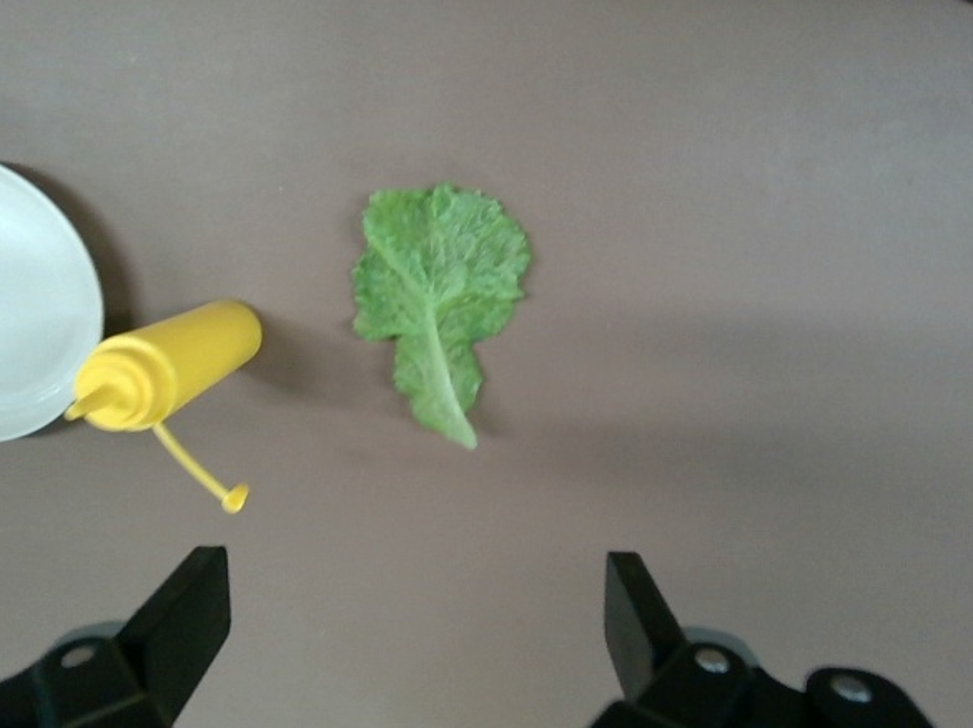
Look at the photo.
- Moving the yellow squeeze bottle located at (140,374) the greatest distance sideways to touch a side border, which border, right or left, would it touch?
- right
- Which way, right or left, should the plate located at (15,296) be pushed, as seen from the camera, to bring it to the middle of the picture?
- right
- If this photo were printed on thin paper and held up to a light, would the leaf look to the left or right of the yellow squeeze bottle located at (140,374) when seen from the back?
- left
